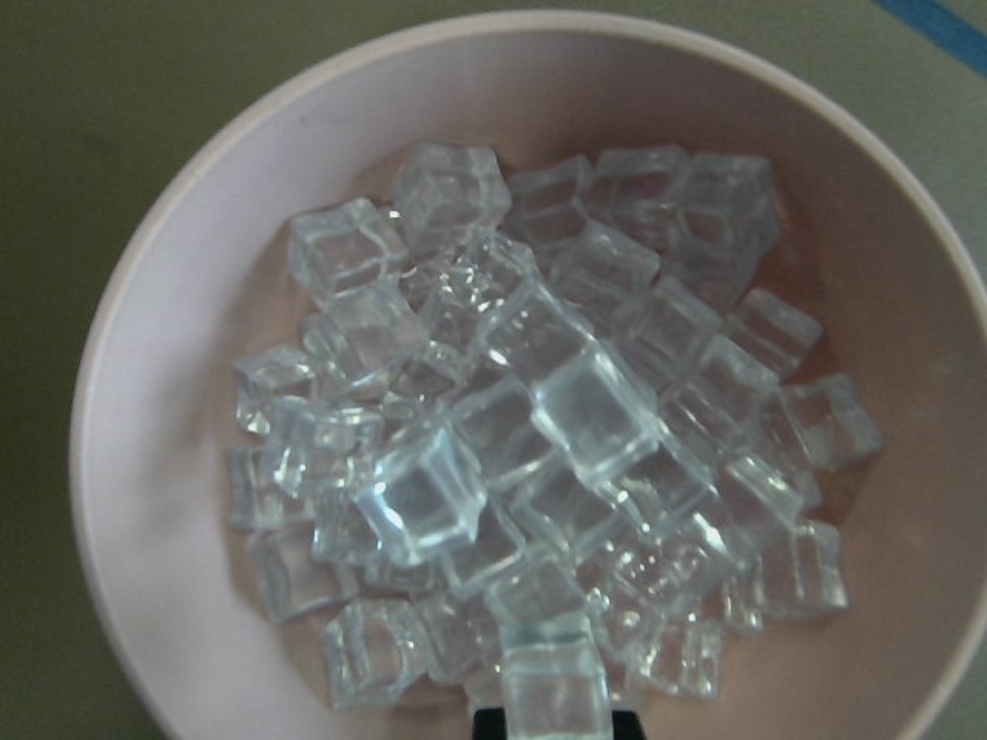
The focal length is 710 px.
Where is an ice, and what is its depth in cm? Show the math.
Pixel: (344, 247)
Edge pixels: (291, 271), (391, 223)
Size in the image = sqrt((391 - 291)**2 + (271 - 223)**2) = 111 px
Real size ~ 3.0 cm
Distance from the camera = focal length * real size / size in the image = 710 * 3.0 / 111 = 19.2 cm
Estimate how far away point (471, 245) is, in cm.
19.2
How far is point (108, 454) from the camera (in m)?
0.16
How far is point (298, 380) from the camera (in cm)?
19.6
